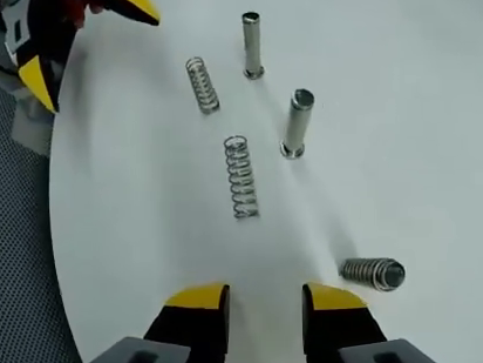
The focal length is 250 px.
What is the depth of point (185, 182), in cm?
16.4
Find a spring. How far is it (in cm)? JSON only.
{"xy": [236, 146], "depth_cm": 17.1}
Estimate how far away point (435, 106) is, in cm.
18.2
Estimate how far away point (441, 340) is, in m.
0.115
